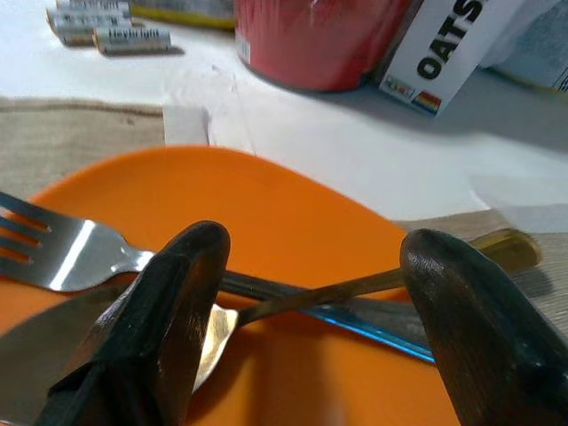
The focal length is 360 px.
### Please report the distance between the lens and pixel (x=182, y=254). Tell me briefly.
Looks like 8.0 cm.

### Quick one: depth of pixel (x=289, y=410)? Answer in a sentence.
It's about 10.8 cm away.

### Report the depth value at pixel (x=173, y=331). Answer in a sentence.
It's about 6.5 cm away.

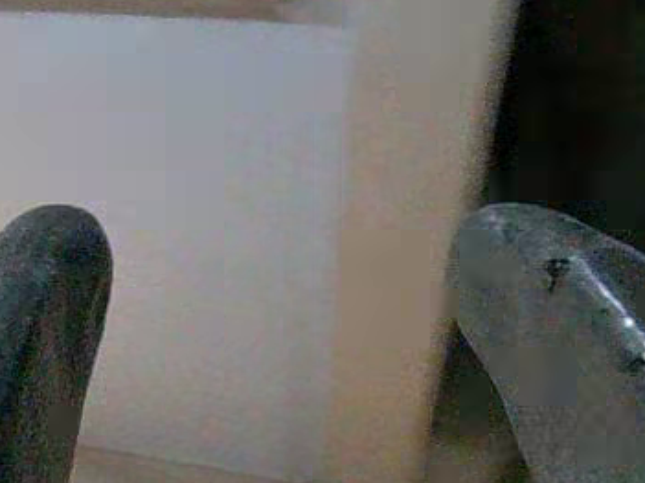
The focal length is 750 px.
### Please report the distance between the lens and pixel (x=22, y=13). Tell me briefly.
Looks like 49.6 cm.

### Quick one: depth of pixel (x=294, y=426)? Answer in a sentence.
It's about 81.4 cm away.

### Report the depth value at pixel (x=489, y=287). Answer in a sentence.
It's about 9.9 cm away.

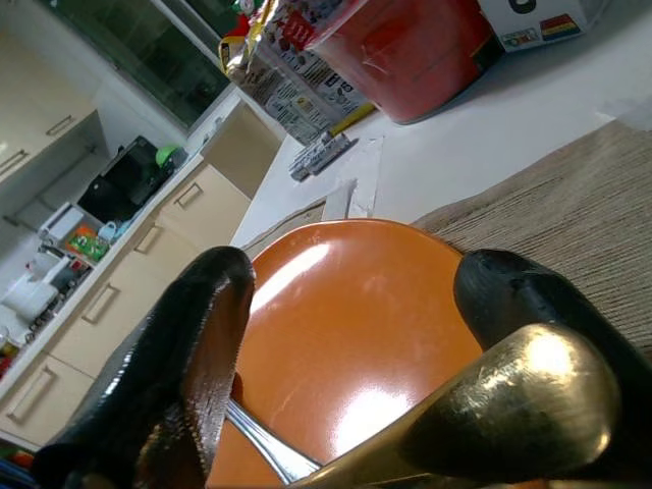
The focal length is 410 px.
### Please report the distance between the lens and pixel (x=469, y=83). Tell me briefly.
Looks like 23.3 cm.

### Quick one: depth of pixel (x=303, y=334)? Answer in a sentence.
It's about 20.4 cm away.

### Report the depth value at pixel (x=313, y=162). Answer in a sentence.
It's about 34.6 cm away.

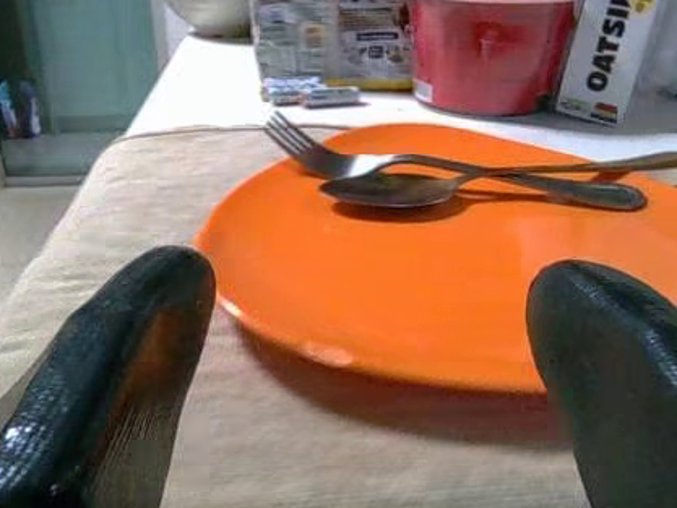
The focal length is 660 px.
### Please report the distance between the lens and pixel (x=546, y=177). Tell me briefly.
Looks like 30.8 cm.

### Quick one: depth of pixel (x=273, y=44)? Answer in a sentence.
It's about 52.2 cm away.

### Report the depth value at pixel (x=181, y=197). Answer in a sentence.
It's about 31.5 cm away.

